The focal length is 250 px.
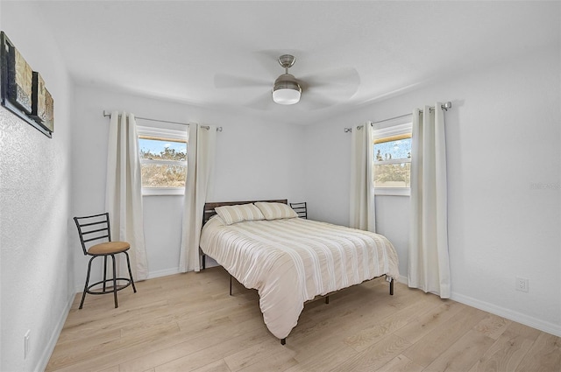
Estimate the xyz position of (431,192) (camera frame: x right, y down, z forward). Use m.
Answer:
(1.74, 0.07, 2.87)

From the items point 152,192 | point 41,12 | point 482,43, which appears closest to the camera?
point 41,12

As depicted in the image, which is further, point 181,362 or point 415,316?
point 415,316

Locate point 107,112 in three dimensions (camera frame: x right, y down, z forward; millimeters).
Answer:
(-2163, -920, 3104)

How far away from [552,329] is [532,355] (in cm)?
52

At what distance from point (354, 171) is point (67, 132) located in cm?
353

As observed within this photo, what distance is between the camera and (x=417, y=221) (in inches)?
117

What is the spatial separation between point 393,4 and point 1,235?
2518 millimetres

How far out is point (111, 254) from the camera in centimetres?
255

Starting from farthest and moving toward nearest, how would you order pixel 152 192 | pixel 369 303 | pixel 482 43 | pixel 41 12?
1. pixel 152 192
2. pixel 369 303
3. pixel 482 43
4. pixel 41 12

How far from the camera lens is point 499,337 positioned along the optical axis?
6.75ft

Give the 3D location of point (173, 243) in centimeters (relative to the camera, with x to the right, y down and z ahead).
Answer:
(-153, 83, 356)

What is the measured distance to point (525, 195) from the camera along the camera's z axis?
7.41 ft

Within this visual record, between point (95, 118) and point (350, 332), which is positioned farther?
point (95, 118)

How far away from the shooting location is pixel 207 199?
3803 mm

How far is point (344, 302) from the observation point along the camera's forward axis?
268cm

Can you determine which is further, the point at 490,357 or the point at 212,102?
the point at 212,102

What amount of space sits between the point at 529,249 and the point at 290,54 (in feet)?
9.10

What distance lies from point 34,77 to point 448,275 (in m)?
3.90

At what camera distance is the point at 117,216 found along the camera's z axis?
310 centimetres

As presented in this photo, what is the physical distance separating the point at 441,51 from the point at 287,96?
55.9 inches

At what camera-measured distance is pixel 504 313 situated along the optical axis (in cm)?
237

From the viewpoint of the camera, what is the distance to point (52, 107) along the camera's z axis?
191 centimetres
